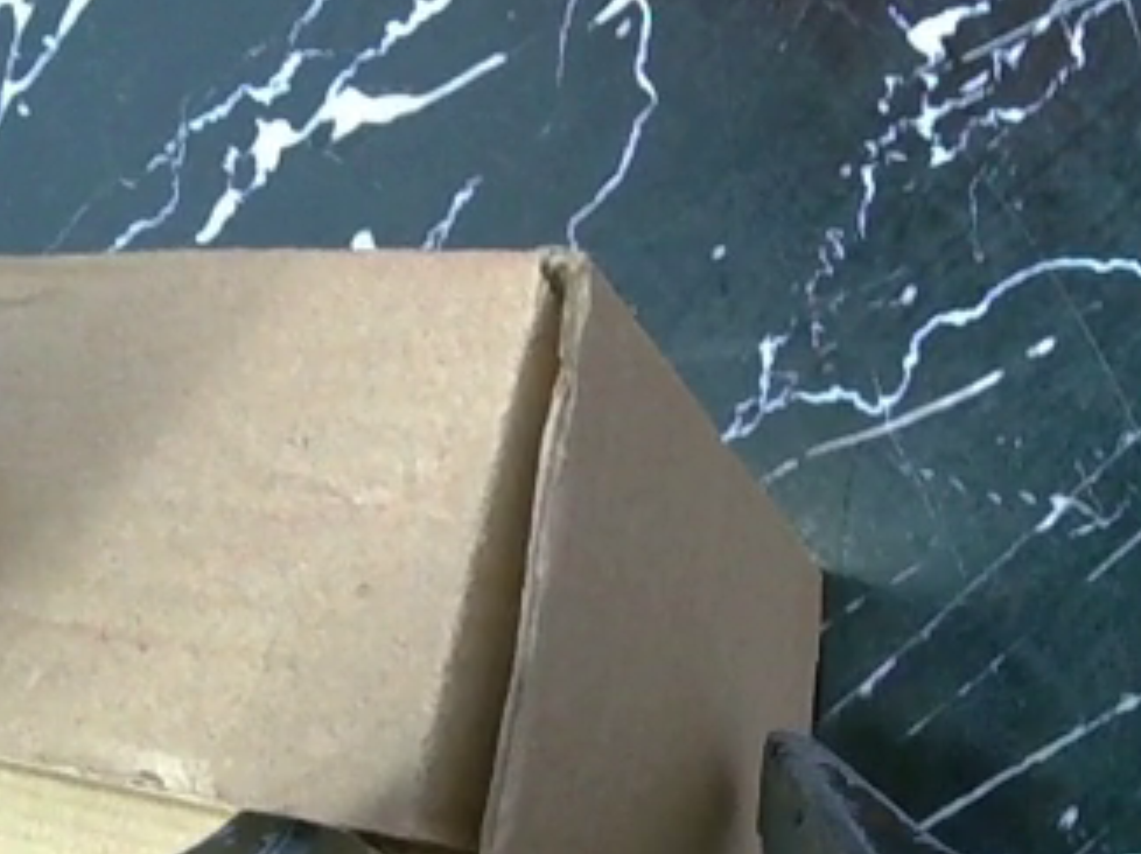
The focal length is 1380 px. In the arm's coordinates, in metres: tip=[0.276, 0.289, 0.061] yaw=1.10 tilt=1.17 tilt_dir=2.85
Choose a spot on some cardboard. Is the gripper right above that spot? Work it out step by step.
Cardboard: at (372, 544)
Spot straight below the gripper: (575, 774)
Gap right in the picture ≈ 0.001 m
Gap up in the picture ≈ 0.013 m
Picture right, in the arm's axes = (cos(yaw), sin(yaw)) = (cos(1.10), sin(1.10)) = (0.454, 0.891)
Picture up, in the arm's axes = (-sin(yaw), cos(yaw)) = (-0.891, 0.454)
Move = gap right * picture right + gap up * picture up = 0.001 * (0.454, 0.891) + 0.013 * (-0.891, 0.454) = (-0.011, 0.007) m
New position = tip + move = (0.276, 0.289) + (-0.011, 0.007) = (0.265, 0.296) m
Length of the move = sqrt((-0.011)^2 + 0.007^2) = 0.013 m
Lined up (within 0.02 m)? 0.013 < 0.02, so yes
